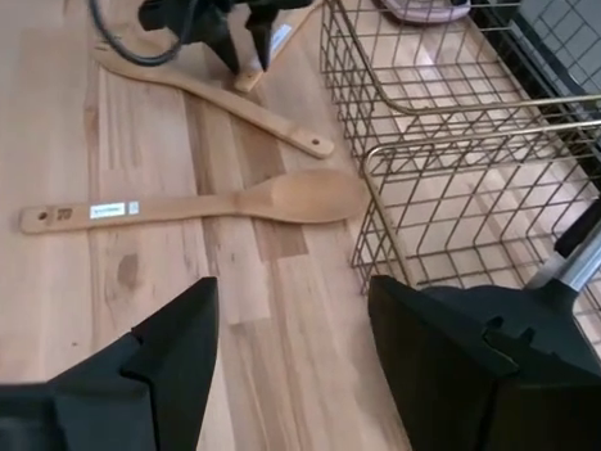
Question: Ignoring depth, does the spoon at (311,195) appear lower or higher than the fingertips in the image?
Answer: higher

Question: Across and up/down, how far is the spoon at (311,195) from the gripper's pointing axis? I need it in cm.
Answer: right 3.7; down 6.2

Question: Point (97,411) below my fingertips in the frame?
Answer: yes

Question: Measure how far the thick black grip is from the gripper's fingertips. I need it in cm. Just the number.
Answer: 32.2

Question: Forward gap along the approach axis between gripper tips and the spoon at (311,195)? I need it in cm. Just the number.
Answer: 28.3

